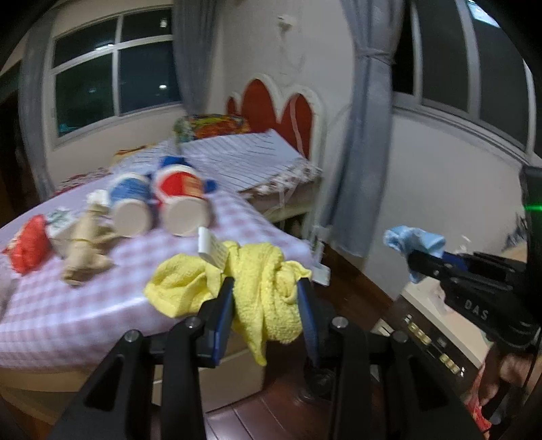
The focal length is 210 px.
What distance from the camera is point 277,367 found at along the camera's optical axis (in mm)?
738

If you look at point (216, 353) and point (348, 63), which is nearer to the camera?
point (216, 353)

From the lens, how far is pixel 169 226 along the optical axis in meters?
0.220

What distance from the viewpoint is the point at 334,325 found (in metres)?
0.072

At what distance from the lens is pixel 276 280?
4.58 inches

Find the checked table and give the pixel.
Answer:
[68, 304]

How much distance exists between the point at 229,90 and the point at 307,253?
2270 millimetres

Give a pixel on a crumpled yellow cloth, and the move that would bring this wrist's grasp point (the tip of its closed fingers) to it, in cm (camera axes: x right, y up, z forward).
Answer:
(261, 288), offset (-0.2, 0.3, -2.1)

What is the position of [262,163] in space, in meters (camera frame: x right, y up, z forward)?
(-0.014, 0.394, 1.191)

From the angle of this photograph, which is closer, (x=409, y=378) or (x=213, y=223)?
(x=409, y=378)

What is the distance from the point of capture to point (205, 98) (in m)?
1.896

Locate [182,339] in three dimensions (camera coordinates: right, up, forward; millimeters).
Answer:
(-30, -40, 64)

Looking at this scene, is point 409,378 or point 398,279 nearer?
point 409,378

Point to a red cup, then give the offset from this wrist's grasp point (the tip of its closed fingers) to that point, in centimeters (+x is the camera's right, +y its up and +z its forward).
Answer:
(183, 200), offset (-8.9, 6.7, 8.1)

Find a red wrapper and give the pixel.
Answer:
[28,244]

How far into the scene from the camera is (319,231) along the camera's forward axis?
1342mm

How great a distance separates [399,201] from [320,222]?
0.415 metres

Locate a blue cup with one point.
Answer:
(130,202)

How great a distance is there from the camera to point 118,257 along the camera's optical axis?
0.197 m

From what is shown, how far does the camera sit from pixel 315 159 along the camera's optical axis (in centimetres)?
111.2

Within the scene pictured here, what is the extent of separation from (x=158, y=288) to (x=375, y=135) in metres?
0.800

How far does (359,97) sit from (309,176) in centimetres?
54.3
